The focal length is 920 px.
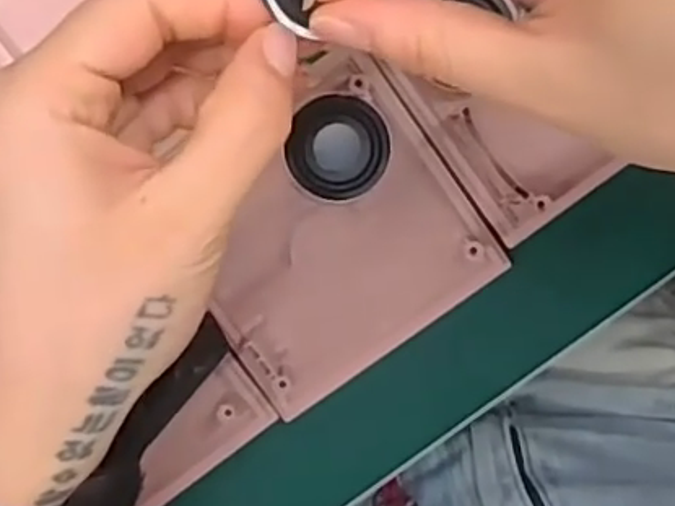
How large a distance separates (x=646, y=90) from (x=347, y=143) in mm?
162

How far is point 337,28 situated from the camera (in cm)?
21.7

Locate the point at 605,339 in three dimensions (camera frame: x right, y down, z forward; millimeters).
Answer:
(147, 47, 504)

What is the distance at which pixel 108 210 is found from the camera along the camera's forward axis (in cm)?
20.7

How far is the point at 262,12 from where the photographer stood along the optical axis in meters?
0.219

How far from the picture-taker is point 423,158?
352mm

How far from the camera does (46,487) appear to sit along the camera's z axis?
0.226 m

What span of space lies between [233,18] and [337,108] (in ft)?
0.429

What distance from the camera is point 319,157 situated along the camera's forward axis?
0.348 metres

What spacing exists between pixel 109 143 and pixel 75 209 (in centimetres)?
1.7

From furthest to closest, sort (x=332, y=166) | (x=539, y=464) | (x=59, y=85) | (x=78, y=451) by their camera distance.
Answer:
(x=539, y=464), (x=332, y=166), (x=78, y=451), (x=59, y=85)

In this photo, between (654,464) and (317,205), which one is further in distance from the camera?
(654,464)

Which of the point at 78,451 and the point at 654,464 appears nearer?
the point at 78,451

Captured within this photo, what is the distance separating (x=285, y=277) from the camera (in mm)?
355

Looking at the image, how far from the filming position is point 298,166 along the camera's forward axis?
34.8 centimetres

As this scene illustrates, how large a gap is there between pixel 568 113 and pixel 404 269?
157mm

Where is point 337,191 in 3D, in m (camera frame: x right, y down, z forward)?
(0.000, -0.024, 0.351)

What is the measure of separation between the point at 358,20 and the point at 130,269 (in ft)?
0.255

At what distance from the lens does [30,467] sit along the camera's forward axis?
22.4 centimetres

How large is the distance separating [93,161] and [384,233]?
0.545 ft

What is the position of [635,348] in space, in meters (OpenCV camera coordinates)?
(0.163, 0.052, 0.504)

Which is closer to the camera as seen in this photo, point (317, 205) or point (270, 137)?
point (270, 137)

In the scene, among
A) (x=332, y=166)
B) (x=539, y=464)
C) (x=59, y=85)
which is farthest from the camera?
(x=539, y=464)
